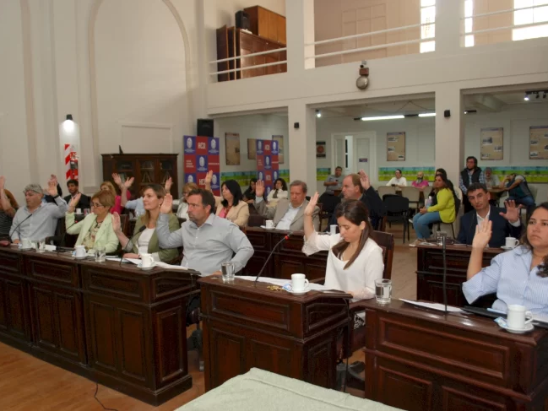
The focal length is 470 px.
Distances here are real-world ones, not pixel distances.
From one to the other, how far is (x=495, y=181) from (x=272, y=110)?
6248 mm

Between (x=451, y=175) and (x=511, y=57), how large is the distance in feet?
6.54

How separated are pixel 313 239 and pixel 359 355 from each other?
1.12 m

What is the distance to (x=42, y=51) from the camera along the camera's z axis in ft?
25.7

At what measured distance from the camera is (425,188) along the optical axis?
10.9 metres

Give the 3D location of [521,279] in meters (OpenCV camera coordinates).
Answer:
(1.29, 0.39, 2.44)

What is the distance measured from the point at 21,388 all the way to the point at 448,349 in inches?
119

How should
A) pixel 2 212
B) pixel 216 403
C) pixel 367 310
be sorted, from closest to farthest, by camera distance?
1. pixel 216 403
2. pixel 367 310
3. pixel 2 212

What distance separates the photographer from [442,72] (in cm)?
778

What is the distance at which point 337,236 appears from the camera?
3.37m

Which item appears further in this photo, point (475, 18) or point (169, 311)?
point (475, 18)

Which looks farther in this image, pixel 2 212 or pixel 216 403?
pixel 2 212

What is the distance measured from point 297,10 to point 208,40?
2.40 metres

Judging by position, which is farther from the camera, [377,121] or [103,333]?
[377,121]

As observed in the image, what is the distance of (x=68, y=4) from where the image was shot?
801 centimetres

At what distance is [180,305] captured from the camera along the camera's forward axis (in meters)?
3.25

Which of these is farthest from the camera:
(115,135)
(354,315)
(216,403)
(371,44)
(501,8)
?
(371,44)

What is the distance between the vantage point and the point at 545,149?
1217 centimetres

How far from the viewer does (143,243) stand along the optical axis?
418cm

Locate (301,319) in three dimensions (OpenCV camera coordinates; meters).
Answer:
(0.14, 0.57, 2.34)

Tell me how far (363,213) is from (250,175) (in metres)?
10.5

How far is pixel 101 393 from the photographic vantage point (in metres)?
3.25

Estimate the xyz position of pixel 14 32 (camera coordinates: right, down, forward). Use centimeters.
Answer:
(-420, -281, 751)
